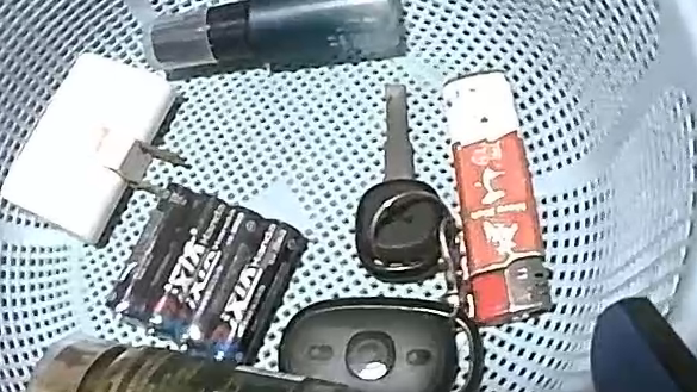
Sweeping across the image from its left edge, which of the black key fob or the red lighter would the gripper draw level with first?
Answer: The black key fob.
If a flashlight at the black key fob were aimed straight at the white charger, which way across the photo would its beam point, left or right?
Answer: Left.
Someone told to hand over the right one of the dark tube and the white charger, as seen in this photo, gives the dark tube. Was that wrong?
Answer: No.
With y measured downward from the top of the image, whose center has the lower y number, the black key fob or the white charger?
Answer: The white charger.
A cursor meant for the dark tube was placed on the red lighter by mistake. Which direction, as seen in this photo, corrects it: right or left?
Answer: Left.
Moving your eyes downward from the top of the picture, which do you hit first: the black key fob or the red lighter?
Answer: The red lighter.
